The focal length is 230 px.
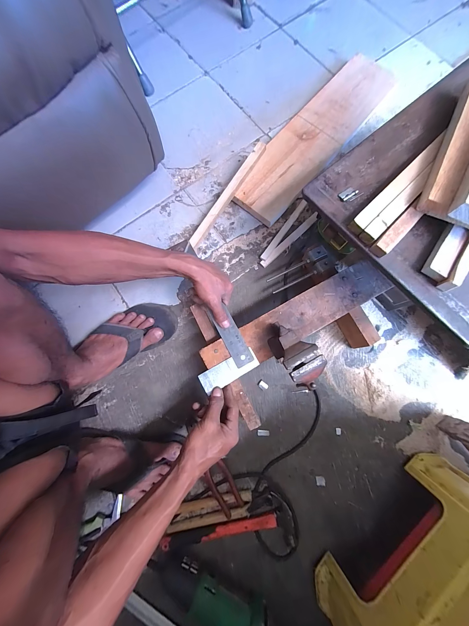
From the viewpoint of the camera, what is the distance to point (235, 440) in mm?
379

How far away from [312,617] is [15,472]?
586 mm

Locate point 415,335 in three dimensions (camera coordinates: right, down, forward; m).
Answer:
(0.433, 0.049, 0.529)

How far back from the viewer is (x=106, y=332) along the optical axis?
52.0 cm

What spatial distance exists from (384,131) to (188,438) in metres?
0.606

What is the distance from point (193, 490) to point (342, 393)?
38.9 cm

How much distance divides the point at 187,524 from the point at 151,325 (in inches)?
16.52

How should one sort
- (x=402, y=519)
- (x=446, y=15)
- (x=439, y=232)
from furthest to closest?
(x=446, y=15)
(x=402, y=519)
(x=439, y=232)

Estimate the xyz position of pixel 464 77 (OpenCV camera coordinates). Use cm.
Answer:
(40.5, -41.6, 36.6)

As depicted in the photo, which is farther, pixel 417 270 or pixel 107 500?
pixel 107 500

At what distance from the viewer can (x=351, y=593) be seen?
1.245 ft

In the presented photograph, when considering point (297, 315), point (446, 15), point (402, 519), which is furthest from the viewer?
point (446, 15)

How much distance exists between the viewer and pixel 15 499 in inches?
10.91

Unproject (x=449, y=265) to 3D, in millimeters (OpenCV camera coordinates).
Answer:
(292, -67, 295)

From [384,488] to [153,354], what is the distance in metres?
0.589

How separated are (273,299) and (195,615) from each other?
616 mm

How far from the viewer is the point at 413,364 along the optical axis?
52.1 centimetres

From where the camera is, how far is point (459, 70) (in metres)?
0.372

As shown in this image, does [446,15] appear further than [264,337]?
Yes

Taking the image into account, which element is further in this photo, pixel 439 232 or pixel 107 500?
pixel 107 500

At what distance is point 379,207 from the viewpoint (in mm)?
319

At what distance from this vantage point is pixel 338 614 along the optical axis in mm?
394

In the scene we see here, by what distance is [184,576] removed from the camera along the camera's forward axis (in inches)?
17.64
